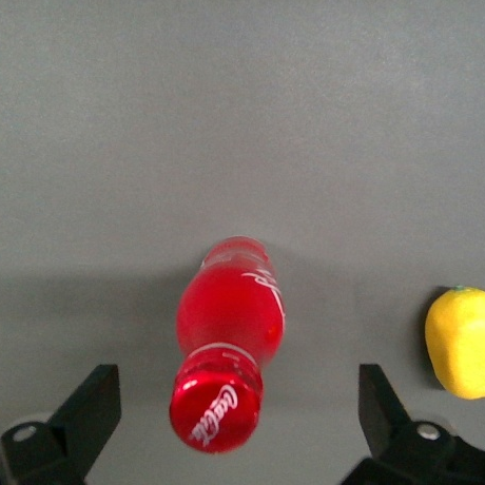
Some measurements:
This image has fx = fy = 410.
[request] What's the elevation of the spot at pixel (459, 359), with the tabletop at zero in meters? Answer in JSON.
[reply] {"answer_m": 0.040}
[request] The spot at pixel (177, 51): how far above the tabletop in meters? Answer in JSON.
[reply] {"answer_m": 0.000}
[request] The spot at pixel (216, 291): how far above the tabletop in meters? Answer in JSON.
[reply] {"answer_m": 0.132}
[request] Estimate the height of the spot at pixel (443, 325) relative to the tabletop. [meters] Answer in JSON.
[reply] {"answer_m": 0.027}
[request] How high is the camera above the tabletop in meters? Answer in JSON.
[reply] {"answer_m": 0.294}
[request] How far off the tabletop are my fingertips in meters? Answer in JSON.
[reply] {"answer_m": 0.148}
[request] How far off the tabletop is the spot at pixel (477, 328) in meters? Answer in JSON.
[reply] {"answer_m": 0.042}
